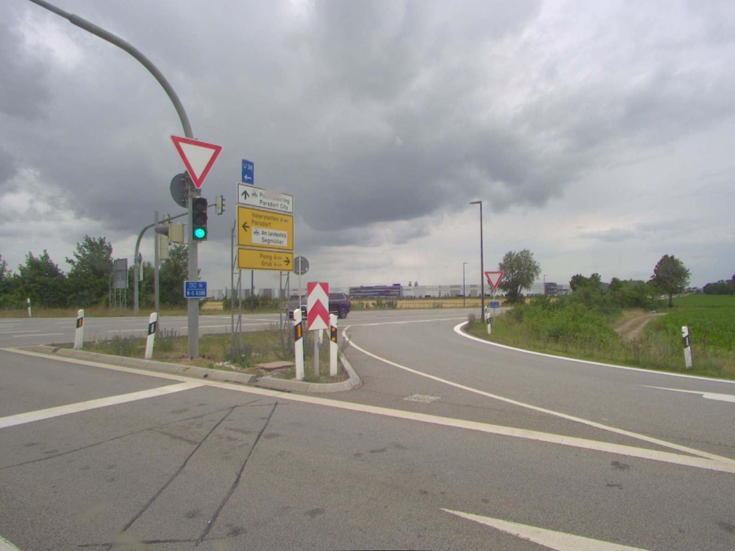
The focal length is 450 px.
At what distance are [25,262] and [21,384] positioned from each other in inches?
1626

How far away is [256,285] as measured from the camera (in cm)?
4467

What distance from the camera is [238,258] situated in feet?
40.9

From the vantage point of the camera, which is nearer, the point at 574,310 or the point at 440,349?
the point at 440,349

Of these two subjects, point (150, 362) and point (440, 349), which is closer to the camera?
point (150, 362)

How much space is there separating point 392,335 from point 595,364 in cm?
891

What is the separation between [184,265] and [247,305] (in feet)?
22.5

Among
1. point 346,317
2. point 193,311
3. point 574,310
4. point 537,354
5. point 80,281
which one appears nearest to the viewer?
point 537,354

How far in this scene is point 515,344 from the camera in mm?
16175

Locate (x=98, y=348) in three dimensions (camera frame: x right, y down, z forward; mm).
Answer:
(-7261, 1894, 12439)

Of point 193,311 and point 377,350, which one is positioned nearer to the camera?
point 377,350

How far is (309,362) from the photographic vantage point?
9.34 metres

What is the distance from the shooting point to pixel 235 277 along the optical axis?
10.4 meters

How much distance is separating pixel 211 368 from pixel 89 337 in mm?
9394

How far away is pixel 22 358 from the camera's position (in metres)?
10.2

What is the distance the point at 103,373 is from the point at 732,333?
3719cm

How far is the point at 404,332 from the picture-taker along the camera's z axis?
66.5ft

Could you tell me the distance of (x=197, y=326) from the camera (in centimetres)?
2091

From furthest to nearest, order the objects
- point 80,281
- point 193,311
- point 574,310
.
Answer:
point 80,281 > point 193,311 > point 574,310

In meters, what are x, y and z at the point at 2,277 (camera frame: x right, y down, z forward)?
(-30.51, 0.18, 38.84)

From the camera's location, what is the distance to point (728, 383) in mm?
8376

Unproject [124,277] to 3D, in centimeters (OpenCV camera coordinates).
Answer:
(-1723, 14, 3272)

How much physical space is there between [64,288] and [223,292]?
12989 mm
